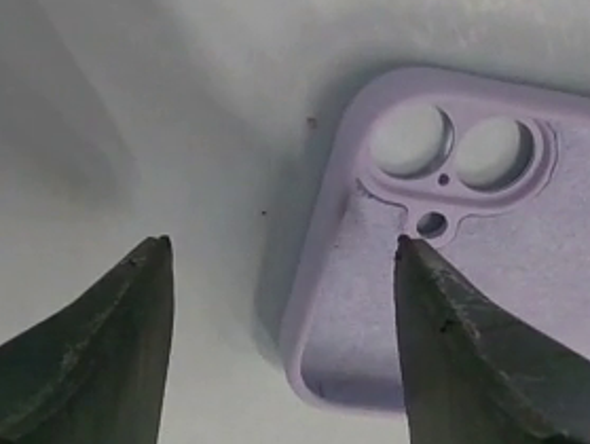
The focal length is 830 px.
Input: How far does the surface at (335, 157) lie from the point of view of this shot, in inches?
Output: 6.2 inches
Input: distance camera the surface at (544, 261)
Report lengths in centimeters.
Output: 18.1 centimeters
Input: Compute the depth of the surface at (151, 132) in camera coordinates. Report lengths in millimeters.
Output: 148 millimeters
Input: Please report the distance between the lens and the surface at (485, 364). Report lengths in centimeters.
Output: 9.0 centimeters
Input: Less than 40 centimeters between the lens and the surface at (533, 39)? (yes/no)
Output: Yes
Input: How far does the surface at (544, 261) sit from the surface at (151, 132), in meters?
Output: 0.090 meters
